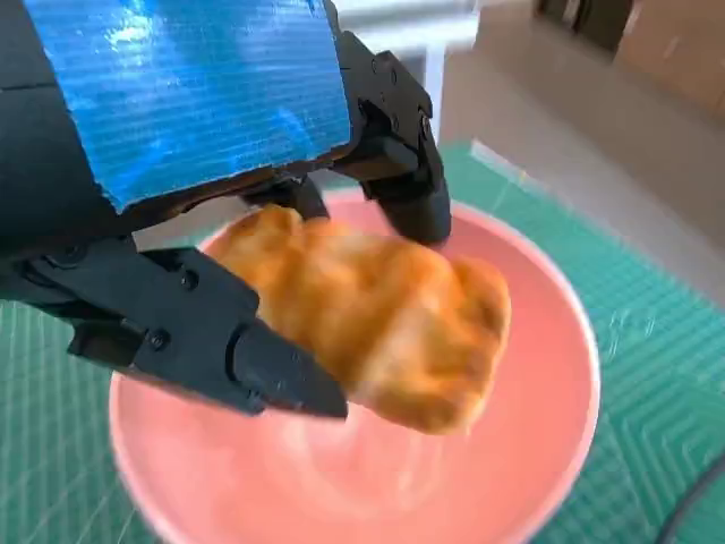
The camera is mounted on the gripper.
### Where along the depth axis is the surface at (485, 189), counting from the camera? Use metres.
Close to 0.417 metres.

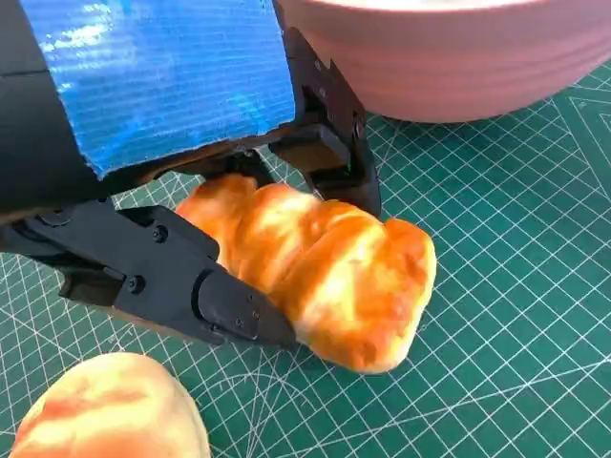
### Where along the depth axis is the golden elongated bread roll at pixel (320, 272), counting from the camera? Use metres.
Close to 0.111 metres.

